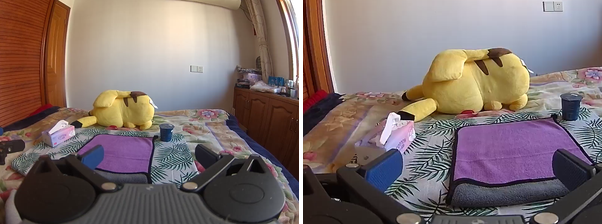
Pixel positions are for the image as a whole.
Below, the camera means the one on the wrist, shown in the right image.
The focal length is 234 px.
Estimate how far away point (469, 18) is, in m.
1.672
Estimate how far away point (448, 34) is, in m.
1.696
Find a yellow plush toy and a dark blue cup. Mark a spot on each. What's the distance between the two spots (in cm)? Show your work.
Yellow plush toy: at (477, 80), depth ≈ 78.2 cm
Dark blue cup: at (570, 106), depth ≈ 60.7 cm
Gap in the image plane ≈ 26.9 cm
Depth gap = 78.2 - 60.7 = 17.5 cm
Total distance = sqrt(gap in the image plane^2 + depth gap^2) = sqrt(26.9^2 + 17.5^2) = 32.1 cm
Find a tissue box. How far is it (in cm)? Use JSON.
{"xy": [393, 136], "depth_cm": 47.9}
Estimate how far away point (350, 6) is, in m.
1.562
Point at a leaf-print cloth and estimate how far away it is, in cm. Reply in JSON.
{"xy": [595, 134], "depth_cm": 53.1}
